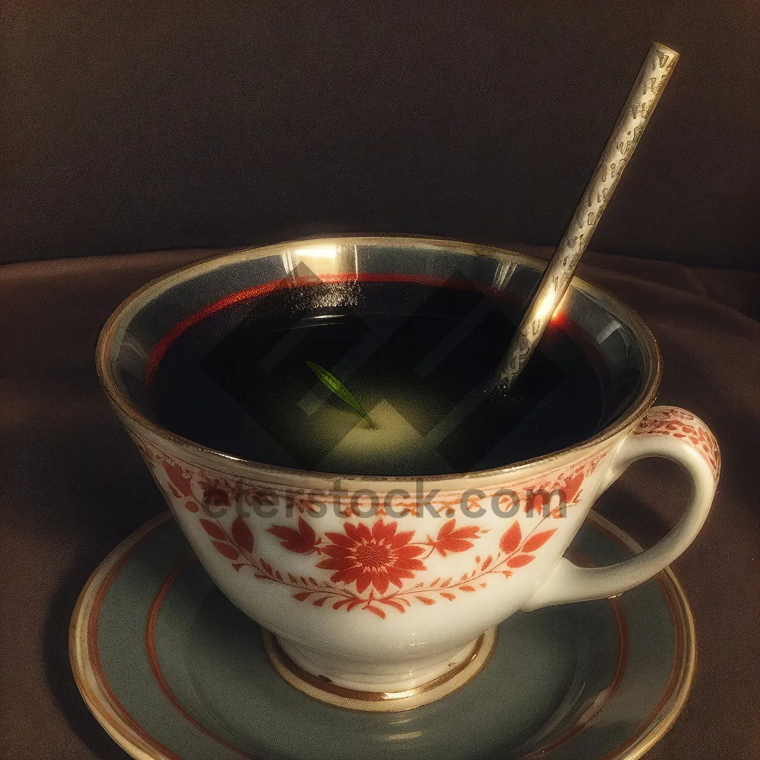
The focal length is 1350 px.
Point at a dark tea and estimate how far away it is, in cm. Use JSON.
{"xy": [380, 370], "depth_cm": 25.3}
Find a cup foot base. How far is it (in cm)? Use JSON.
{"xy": [382, 698], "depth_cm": 24.0}
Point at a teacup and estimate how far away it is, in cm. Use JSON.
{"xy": [398, 533], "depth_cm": 20.5}
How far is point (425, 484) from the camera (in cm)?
19.6
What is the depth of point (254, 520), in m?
0.209
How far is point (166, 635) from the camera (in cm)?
24.8
